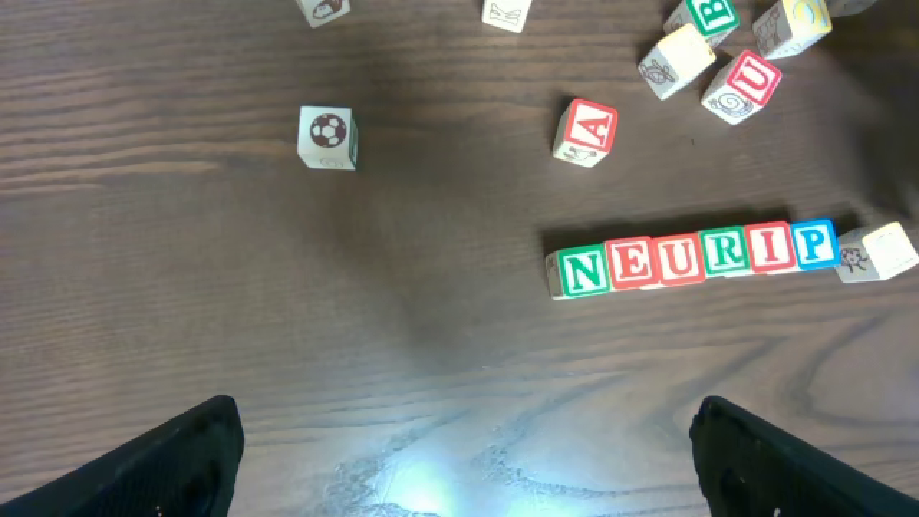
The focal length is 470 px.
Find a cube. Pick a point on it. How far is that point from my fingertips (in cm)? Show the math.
Where the fingertips would meet: pixel (459, 423), depth: about 9.5 cm
Cube: pixel (681, 56), depth: about 29.5 cm
Ahead = object depth - fingertip depth = 29.5 - 9.5 = 20.0 cm
Right of the fingertips: about 13.9 cm
Down from the fingertips: about -16.2 cm
Distance = sqrt(ahead^2 + right^2 + down^2) = sqrt(20.0^2 + 13.9^2 + (-16.2)^2) = 29.3 cm
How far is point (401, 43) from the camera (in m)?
0.316
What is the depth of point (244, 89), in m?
0.304
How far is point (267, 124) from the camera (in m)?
0.303
